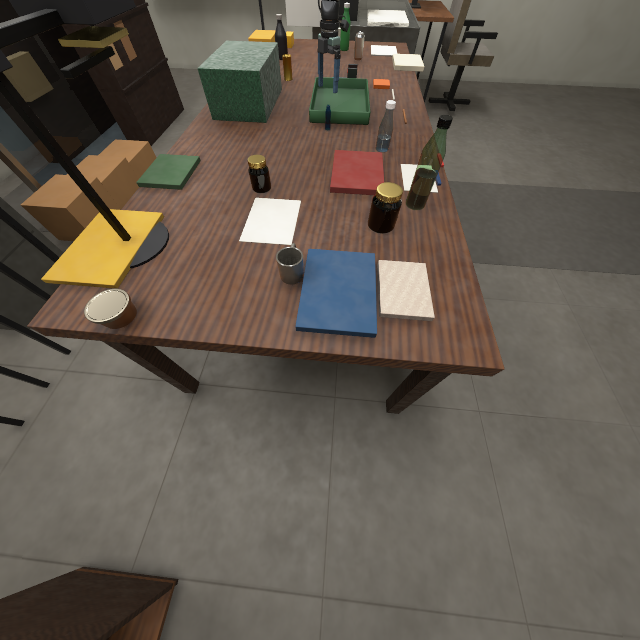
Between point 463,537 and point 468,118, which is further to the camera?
point 468,118

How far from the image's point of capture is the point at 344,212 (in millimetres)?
846

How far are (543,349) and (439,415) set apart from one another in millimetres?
751

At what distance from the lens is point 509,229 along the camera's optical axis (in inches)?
75.73

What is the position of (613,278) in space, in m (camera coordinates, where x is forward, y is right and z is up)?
(1.682, 1.945, 0.275)

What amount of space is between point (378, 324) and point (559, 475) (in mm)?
1203

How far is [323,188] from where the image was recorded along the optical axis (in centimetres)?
91.7

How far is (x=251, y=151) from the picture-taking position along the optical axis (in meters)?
1.051

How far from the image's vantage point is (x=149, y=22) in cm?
239.3

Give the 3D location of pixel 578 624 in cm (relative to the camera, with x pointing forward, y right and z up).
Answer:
(86.5, 88.1, -103.8)

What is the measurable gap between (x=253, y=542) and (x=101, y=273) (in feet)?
3.505

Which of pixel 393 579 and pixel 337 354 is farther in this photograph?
pixel 393 579

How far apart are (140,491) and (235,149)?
1473mm

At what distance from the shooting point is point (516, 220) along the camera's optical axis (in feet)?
6.496

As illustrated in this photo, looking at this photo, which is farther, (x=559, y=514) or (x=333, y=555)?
(x=559, y=514)

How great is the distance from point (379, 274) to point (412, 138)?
84.8cm

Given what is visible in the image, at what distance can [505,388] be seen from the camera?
4.230ft

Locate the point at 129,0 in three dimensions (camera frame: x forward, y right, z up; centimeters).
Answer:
(59.9, -44.9, 75.3)

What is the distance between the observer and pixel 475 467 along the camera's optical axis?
43.54 inches

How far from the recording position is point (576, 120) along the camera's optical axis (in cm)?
294.6

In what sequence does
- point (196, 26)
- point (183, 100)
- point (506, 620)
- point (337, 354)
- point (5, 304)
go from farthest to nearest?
1. point (196, 26)
2. point (183, 100)
3. point (5, 304)
4. point (506, 620)
5. point (337, 354)

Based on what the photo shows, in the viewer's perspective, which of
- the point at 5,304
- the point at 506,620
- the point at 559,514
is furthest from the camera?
the point at 5,304

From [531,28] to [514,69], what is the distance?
372 millimetres
